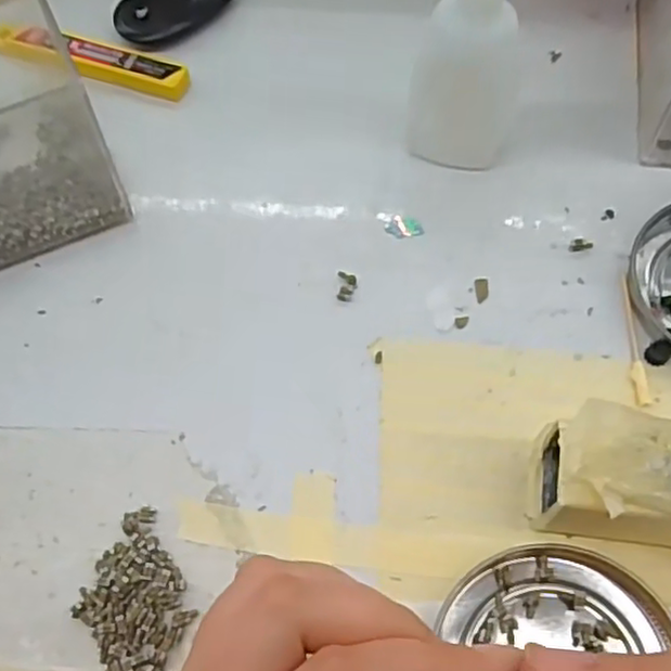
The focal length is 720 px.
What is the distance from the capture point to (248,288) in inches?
11.74

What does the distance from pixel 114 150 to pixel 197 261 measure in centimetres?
6.8

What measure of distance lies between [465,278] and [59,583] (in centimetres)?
19.3

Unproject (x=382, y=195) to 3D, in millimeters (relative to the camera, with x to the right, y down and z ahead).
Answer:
(20, -59, 321)

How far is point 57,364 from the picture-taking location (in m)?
0.284

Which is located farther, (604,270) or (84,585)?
(604,270)

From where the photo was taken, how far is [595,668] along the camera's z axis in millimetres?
145

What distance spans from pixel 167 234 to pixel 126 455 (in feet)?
0.328

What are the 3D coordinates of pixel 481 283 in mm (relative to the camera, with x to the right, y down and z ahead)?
(59, -20, 298)

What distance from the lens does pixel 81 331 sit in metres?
0.291

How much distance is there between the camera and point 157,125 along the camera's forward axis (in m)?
0.339

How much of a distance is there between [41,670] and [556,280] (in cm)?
24.0

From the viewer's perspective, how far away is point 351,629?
0.494 feet

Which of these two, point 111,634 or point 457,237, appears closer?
point 111,634

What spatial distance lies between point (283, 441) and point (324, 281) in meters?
0.071

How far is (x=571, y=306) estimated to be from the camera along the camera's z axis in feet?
0.956

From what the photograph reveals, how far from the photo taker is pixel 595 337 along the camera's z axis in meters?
0.284

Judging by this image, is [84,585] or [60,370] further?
[60,370]

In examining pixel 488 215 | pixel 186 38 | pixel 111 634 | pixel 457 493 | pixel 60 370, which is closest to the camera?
pixel 111 634

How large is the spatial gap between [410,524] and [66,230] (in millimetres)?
186

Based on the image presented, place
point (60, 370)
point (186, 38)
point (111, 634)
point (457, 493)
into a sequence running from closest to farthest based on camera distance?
point (111, 634) → point (457, 493) → point (60, 370) → point (186, 38)

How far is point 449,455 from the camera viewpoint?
0.859 ft

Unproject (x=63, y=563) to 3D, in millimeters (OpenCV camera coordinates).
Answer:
(-96, 80, 244)
